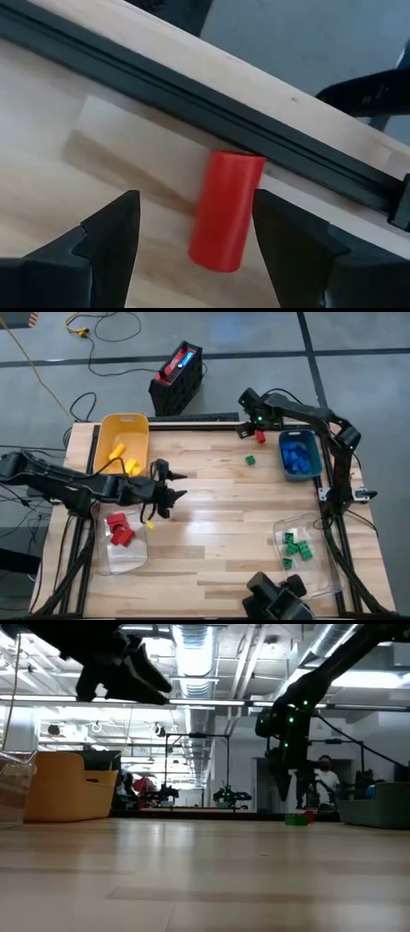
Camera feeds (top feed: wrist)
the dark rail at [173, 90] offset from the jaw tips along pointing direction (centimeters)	5
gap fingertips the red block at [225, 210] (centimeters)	4
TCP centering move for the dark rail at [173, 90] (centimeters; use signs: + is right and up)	(-1, +4)
